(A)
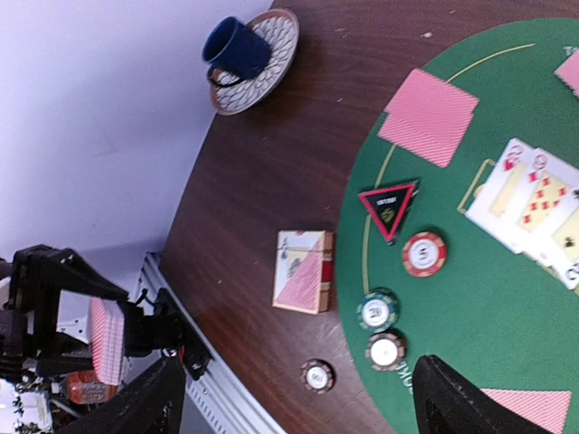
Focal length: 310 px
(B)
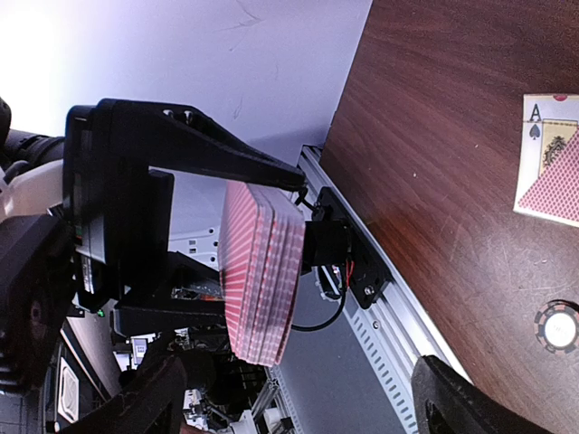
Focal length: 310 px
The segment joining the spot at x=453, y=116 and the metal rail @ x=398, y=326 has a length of 24 centimeters.
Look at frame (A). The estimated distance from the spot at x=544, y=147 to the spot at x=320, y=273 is 26 centimeters.
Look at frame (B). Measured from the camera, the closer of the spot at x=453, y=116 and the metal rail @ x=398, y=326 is the spot at x=453, y=116.
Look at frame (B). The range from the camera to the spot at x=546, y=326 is 17 centimeters.
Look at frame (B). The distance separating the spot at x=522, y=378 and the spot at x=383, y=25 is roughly 44 centimeters.
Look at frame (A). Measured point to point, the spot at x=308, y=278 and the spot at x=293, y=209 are 10 centimeters apart.
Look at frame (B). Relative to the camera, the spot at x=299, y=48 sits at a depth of 45 centimeters.
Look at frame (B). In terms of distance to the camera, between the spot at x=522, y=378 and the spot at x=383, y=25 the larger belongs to the spot at x=383, y=25.
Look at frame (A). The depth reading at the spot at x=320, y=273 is 33 centimeters.
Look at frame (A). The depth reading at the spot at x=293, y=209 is 39 centimeters.
